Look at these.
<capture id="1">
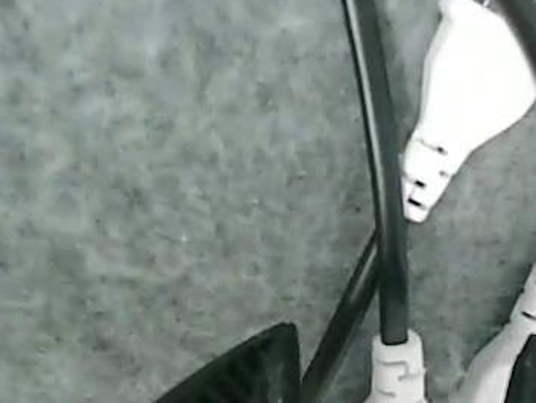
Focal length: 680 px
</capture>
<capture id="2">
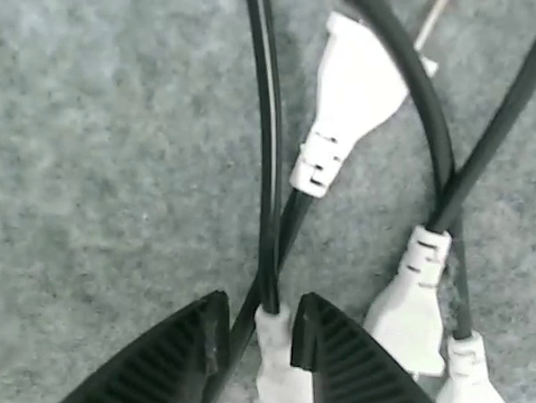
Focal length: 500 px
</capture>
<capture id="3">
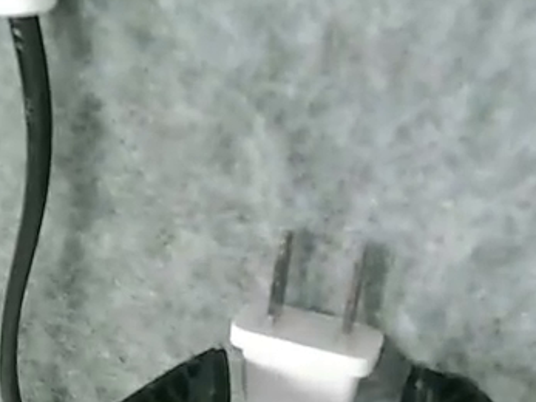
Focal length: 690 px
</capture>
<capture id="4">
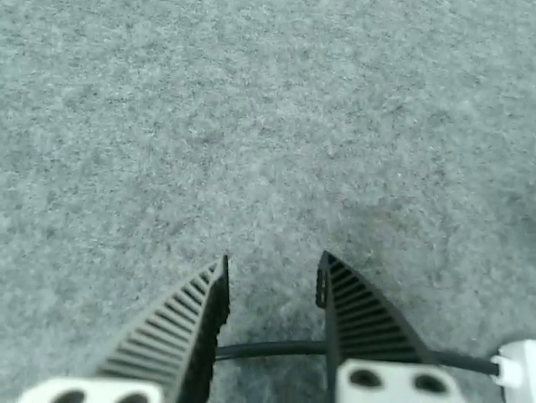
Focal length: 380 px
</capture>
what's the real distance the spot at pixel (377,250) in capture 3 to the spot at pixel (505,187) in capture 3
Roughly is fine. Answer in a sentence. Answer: As the crow flies, the spot at pixel (377,250) in capture 3 to the spot at pixel (505,187) in capture 3 is 1in.
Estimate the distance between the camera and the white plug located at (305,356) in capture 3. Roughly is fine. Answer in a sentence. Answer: The depth at the white plug located at (305,356) in capture 3 is 4in.
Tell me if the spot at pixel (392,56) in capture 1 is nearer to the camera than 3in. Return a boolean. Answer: false
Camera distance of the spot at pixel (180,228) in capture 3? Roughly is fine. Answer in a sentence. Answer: From where the picture was taken, the spot at pixel (180,228) in capture 3 is about 5in away.
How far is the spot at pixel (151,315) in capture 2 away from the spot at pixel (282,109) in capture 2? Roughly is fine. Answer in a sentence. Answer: The distance from the spot at pixel (151,315) in capture 2 to the spot at pixel (282,109) in capture 2 is 3in.
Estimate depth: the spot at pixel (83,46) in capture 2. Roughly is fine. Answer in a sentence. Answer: The spot at pixel (83,46) in capture 2 sits 5in from the camera.
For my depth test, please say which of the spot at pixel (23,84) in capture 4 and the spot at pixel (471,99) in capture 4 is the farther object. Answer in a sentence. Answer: Seen from the camera, of the spot at pixel (23,84) in capture 4 and the spot at pixel (471,99) in capture 4 the further one is the spot at pixel (471,99) in capture 4.
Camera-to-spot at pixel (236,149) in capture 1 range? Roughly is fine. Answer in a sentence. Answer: The photo places the spot at pixel (236,149) in capture 1 at a depth of 5in.
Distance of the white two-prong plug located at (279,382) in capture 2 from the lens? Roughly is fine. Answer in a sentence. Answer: The range from the camera to the white two-prong plug located at (279,382) in capture 2 is 6in.
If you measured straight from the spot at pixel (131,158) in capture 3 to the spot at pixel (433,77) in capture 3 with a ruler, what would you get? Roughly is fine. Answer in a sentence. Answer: The real-world distance between the spot at pixel (131,158) in capture 3 and the spot at pixel (433,77) in capture 3 is approximately 2in.
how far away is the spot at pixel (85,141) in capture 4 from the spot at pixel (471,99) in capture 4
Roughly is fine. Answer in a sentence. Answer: The spot at pixel (471,99) in capture 4 and the spot at pixel (85,141) in capture 4 are 9in apart.
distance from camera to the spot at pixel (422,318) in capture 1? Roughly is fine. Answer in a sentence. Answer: The spot at pixel (422,318) in capture 1 appears at a camera distance of 6in.
